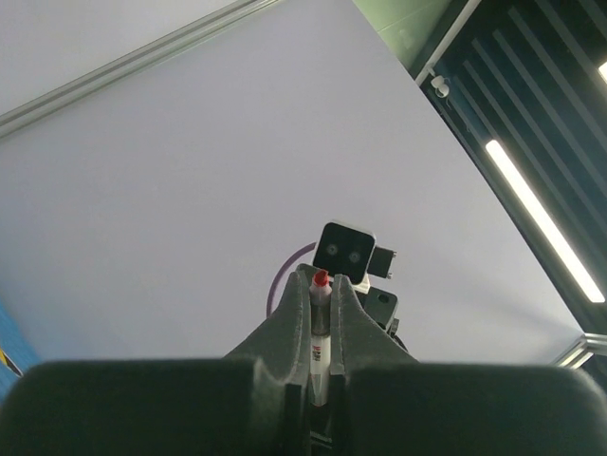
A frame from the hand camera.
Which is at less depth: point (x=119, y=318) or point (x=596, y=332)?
point (x=119, y=318)
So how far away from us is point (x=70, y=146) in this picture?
about 842 millimetres
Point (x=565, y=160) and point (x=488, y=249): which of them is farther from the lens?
point (x=565, y=160)
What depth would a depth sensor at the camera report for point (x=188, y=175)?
about 855 millimetres
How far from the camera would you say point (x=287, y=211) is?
about 860 millimetres
